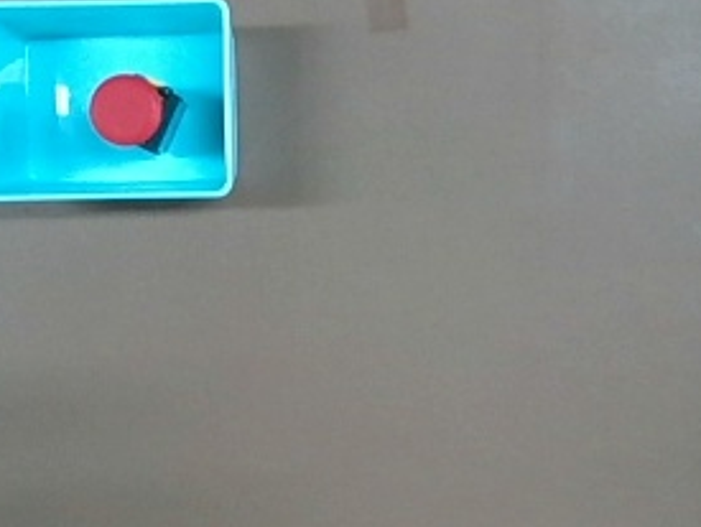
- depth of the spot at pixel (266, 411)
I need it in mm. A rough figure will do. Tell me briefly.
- Depth: 618 millimetres.
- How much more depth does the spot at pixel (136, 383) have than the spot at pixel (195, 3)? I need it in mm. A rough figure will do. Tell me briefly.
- Just about 87 millimetres.
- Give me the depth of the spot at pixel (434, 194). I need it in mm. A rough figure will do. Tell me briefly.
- Around 606 millimetres.
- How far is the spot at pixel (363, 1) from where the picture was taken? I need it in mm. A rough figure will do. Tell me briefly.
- Estimated at 598 millimetres.
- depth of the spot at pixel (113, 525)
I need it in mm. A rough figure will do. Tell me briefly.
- That's 625 millimetres.
